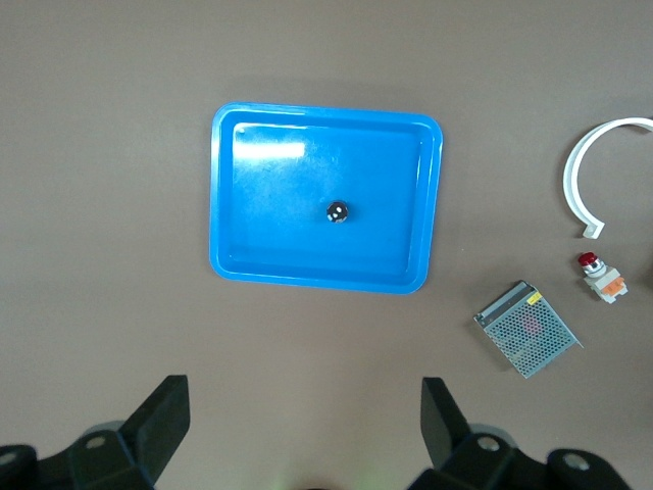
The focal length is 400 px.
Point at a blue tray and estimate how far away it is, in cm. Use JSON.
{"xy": [287, 162], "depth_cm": 60.6}
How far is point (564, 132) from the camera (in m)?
0.583
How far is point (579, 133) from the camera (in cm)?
58.3
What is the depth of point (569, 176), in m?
0.578
